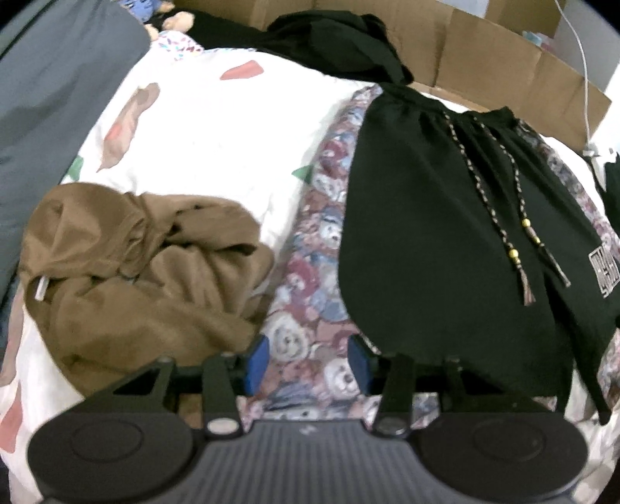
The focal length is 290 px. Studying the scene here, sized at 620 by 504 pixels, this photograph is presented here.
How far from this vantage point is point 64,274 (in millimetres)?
176

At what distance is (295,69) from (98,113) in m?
0.328

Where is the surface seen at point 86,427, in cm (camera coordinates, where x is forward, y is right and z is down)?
(4.7, -5.4, 3.8)

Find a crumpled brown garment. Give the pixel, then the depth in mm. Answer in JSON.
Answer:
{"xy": [147, 267], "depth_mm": 210}

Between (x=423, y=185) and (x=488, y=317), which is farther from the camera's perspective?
(x=423, y=185)

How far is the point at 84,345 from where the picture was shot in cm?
13.9

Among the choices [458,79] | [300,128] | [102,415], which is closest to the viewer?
[102,415]

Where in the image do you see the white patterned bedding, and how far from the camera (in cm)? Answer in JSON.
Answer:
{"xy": [217, 128], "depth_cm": 33.2}

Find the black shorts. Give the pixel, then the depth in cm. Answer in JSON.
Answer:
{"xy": [433, 232], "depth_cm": 27.7}

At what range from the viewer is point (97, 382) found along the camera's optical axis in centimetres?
15.1

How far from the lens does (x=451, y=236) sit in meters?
0.276

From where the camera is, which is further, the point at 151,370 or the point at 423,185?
the point at 423,185

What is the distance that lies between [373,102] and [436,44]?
285mm

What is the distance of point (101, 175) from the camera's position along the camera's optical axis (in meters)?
0.311

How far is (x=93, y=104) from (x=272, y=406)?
1.506 ft

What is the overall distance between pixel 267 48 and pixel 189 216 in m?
0.440

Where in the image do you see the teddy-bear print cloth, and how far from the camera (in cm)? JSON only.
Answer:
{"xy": [310, 248], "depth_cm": 24.4}

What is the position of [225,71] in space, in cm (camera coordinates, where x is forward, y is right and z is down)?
(34.8, -12.5, -30.7)

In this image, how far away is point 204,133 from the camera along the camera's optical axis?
33.1cm

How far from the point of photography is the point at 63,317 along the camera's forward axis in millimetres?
143

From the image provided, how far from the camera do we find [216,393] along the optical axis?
74 mm
